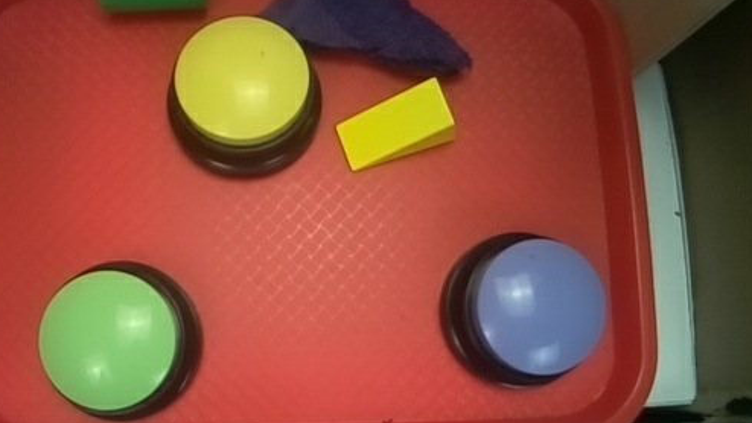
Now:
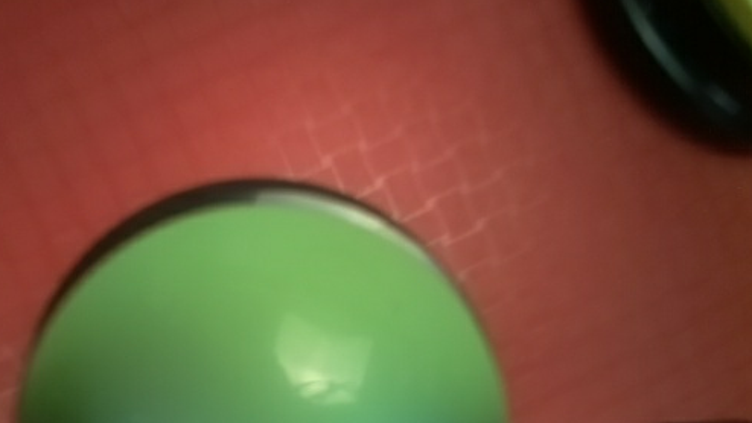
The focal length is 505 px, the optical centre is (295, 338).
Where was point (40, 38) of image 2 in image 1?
[13, 254]
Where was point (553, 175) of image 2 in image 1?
[198, 221]
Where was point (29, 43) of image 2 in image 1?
[10, 257]
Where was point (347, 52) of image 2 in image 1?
[110, 215]
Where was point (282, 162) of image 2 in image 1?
[102, 260]
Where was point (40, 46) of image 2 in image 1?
[13, 257]
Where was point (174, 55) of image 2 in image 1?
[56, 241]
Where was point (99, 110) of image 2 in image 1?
[40, 269]
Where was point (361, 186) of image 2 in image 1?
[131, 256]
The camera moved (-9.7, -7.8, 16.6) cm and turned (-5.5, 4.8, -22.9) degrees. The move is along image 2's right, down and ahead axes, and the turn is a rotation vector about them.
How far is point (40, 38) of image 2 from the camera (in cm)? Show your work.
Same point in image 1: (13, 254)
Lens distortion: too large to triangulate
Estimated depth: about 9.2 cm
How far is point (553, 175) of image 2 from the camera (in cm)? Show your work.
Same point in image 1: (198, 221)
Lens distortion: too large to triangulate
Estimated depth: about 10.5 cm
